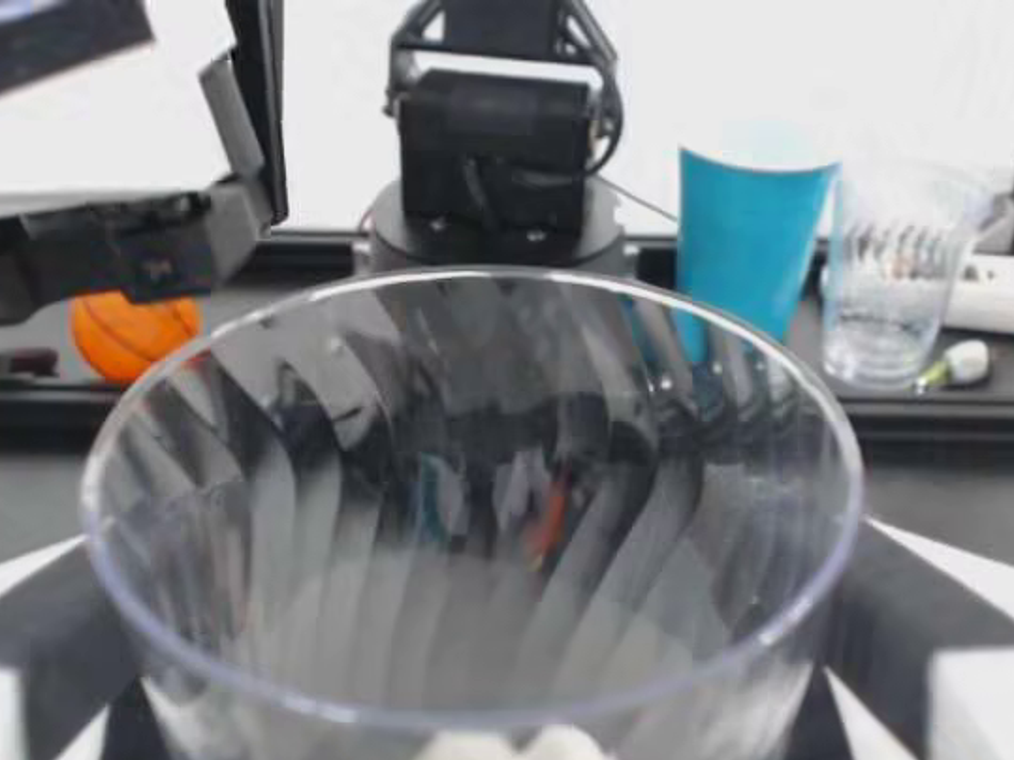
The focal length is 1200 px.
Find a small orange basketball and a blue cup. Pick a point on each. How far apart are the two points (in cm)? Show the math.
Small orange basketball: at (123, 337), depth: about 58.8 cm
Blue cup: at (749, 217), depth: about 59.9 cm
Difference across the image: about 31.5 cm
Depth difference = 59.9 - 58.8 = 1.1 cm
Distance = sqrt(difference across the image^2 + depth difference^2) = sqrt(31.5^2 + 1.1^2) = 31.5 cm
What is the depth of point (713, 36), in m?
0.753
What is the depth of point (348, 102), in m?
0.840
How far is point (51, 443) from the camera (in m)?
0.580
